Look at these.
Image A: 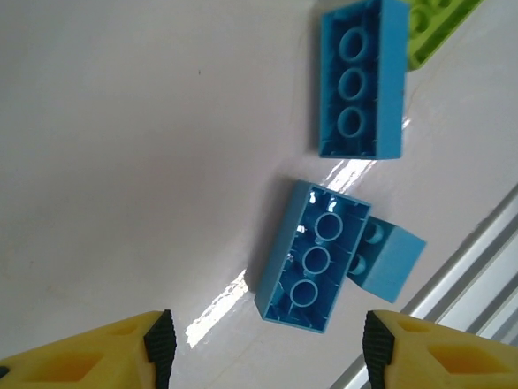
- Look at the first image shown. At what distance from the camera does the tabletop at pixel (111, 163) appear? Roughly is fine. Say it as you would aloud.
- Six inches.
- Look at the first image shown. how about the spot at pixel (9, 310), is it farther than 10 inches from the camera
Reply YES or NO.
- NO.
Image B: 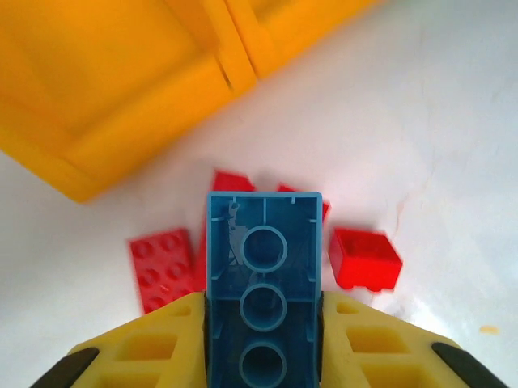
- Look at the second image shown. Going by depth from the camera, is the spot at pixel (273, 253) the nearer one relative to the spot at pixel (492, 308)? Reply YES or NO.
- YES.
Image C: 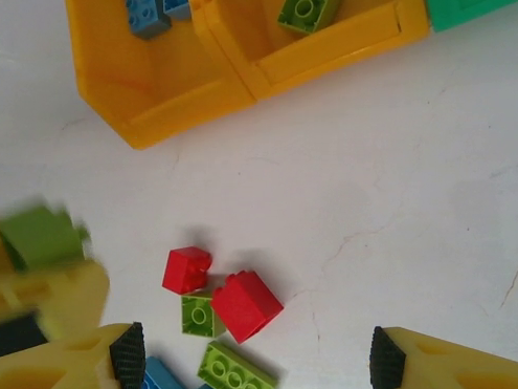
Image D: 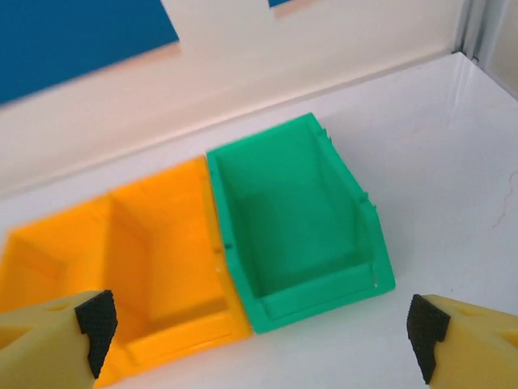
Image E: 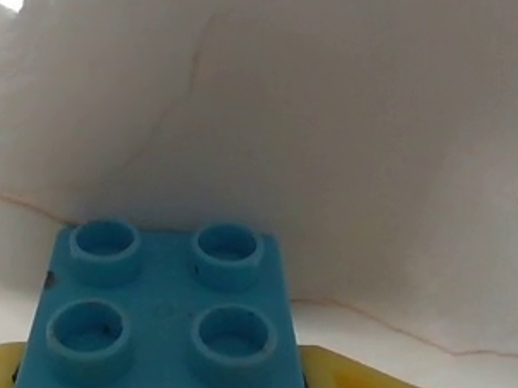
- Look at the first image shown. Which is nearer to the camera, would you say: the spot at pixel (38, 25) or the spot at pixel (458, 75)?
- The spot at pixel (38, 25).
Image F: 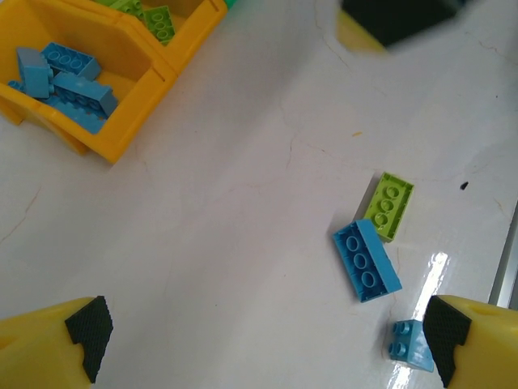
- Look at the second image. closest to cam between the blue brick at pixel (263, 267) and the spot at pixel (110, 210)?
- The blue brick at pixel (263, 267).
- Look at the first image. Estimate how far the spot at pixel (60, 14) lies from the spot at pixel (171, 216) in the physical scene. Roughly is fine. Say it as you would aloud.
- Four inches.
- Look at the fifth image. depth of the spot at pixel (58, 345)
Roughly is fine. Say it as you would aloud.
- Three inches.
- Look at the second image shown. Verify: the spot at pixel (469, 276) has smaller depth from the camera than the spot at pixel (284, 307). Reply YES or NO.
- NO.
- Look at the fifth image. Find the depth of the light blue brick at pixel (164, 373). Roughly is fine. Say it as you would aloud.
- Three inches.
